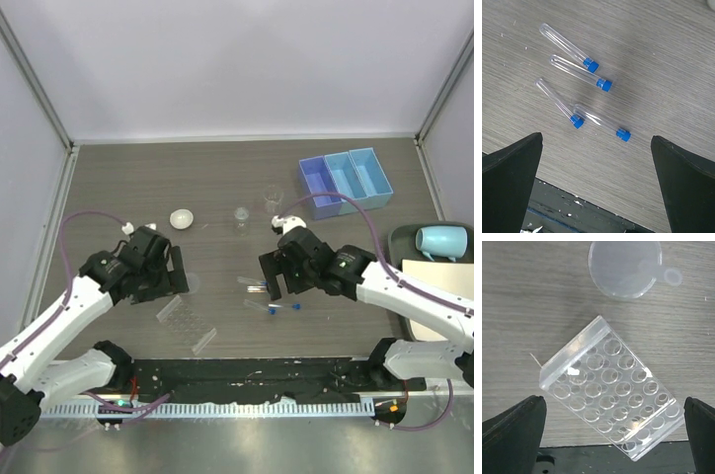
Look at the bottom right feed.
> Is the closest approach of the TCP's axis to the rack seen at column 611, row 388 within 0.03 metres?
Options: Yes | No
No
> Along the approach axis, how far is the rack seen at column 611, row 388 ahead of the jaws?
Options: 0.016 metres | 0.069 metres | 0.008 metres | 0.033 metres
0.069 metres
